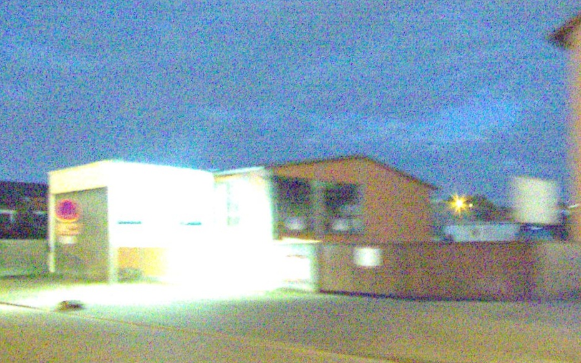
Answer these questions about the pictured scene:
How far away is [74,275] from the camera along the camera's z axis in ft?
109

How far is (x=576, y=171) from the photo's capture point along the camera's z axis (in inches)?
713

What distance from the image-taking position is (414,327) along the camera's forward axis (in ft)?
35.3

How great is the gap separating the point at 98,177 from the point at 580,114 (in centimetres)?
2274

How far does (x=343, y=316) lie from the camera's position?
500 inches

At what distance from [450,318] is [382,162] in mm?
15813

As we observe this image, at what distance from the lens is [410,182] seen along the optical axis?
1116 inches

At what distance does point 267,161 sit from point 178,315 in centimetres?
866

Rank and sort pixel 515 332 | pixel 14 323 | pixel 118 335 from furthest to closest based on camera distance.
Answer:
pixel 14 323, pixel 118 335, pixel 515 332

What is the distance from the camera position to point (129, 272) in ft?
93.4

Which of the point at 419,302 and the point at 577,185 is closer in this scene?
the point at 419,302

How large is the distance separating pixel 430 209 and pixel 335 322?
59.6 ft

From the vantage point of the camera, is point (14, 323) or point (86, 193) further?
point (86, 193)

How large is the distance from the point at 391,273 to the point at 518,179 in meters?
4.66

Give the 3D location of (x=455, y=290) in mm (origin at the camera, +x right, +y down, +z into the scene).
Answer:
(4469, 2850, 16381)

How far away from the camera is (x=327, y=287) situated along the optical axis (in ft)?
65.8

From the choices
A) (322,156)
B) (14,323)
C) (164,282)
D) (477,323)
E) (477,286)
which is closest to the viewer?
(477,323)

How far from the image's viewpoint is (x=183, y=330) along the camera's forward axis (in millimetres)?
12542

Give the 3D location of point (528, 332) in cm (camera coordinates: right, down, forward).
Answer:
(384, 235, 957)

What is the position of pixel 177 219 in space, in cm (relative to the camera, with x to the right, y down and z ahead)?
(-396, 136, 2269)

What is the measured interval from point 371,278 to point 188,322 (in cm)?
678

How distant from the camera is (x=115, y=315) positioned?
15.3m

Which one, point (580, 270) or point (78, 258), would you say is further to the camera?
point (78, 258)
